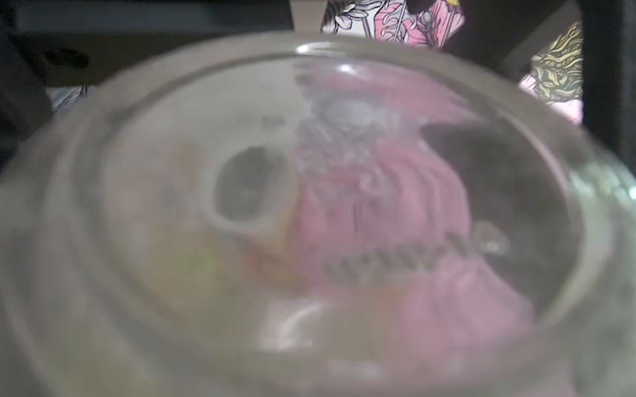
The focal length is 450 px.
> The spot at pixel <585, 12> and the spot at pixel <135, 0>: which is further from the camera?
The spot at pixel <135, 0>
> What distance separates the spot at pixel <130, 1> from the camera?
86 millimeters
> What distance is the spot at pixel <108, 24> from the camera at?
85 millimeters
> Please give distance of the spot at pixel <585, 12> from the spot at pixel <108, 24>.
83 millimeters
